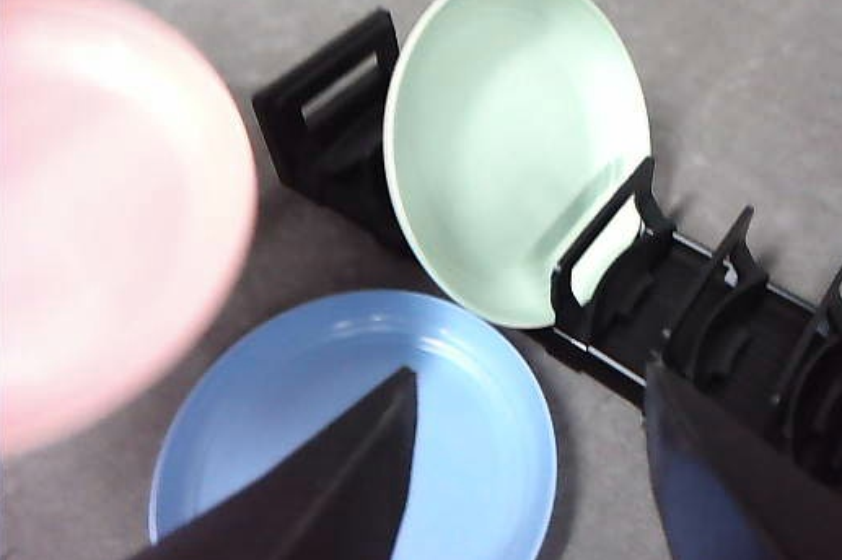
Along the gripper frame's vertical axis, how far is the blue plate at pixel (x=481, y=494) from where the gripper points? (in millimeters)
Down 198mm.
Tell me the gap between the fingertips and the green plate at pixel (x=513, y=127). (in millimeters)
~322mm.
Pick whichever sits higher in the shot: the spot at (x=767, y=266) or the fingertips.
The spot at (x=767, y=266).
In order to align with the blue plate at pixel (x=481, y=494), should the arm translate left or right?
Left.
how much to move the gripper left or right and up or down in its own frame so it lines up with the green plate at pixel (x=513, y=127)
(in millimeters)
Left 9mm, down 37mm.
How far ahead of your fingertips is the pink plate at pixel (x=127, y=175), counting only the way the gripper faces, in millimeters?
~209mm.
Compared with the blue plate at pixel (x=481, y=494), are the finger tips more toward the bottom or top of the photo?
Top.
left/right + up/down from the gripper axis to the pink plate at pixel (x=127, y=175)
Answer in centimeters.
Left 17.9cm, down 3.1cm.
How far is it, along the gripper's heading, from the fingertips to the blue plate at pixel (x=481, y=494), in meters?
~0.196m.
